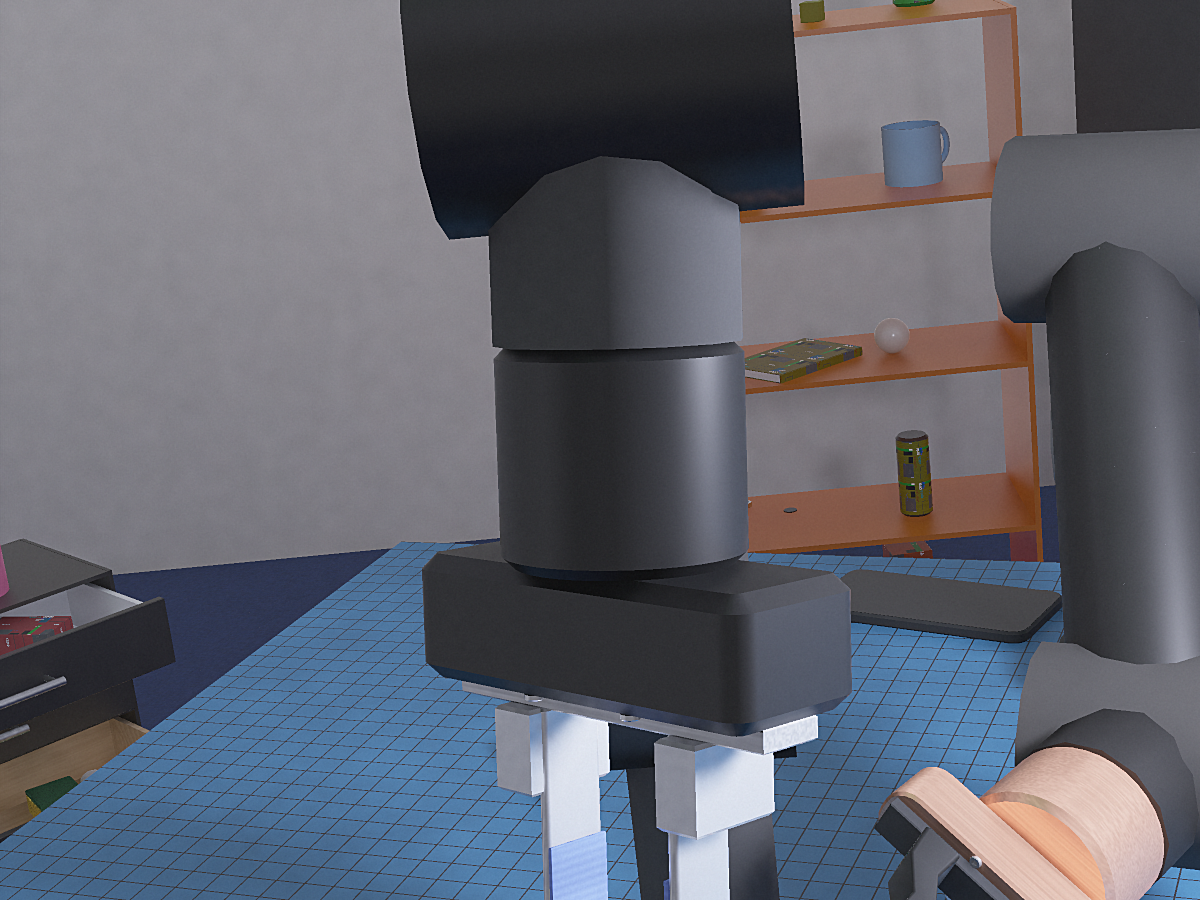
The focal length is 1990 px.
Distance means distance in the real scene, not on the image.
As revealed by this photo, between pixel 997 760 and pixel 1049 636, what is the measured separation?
181 millimetres

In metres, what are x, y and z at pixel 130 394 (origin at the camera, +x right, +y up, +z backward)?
(-0.979, 0.116, -4.158)

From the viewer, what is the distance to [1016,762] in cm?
87.0

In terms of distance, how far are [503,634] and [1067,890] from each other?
373 mm

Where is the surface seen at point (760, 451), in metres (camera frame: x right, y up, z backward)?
(0.335, -0.003, -4.158)

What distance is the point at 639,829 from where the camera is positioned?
0.866m

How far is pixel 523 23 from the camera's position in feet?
1.472

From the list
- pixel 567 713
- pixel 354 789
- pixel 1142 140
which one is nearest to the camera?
pixel 567 713

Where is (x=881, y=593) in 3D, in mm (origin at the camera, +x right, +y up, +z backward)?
(193, -98, -1368)

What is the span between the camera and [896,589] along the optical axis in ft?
4.502

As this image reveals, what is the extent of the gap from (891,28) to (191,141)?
4.623ft

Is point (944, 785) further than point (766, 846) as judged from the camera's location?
No

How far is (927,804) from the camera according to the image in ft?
2.597

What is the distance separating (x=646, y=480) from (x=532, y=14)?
0.110m

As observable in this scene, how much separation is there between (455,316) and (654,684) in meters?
3.655

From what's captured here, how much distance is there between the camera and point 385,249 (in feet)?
13.304

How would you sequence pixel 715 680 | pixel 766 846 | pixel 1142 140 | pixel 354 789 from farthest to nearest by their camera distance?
pixel 354 789, pixel 1142 140, pixel 766 846, pixel 715 680

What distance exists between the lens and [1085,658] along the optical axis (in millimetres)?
885

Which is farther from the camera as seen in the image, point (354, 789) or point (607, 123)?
point (354, 789)

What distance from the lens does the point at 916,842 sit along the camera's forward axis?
779 mm

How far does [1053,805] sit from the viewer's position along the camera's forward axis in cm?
78.7

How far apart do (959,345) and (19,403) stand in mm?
2038

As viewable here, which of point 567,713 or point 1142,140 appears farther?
point 1142,140
